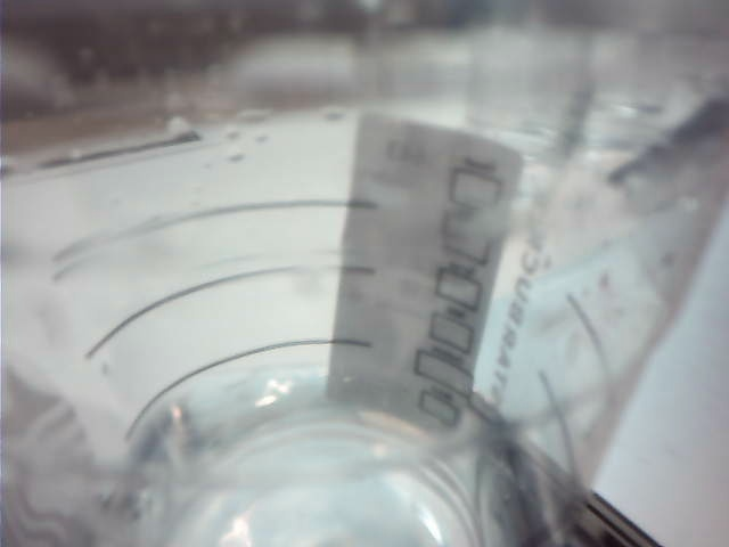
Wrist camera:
Distance of the spot at pixel [635, 500] from the lens? Roughly is fine.

Depth: 135 mm.

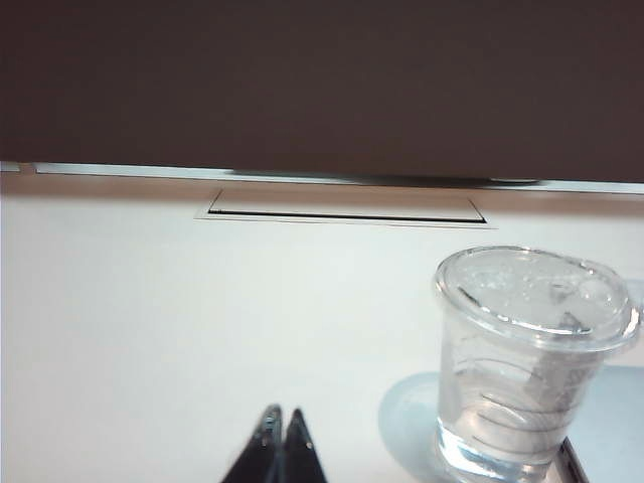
Distance of the spot at pixel [502, 437] from the lens? Roughly is fine.

Depth: 242 mm.

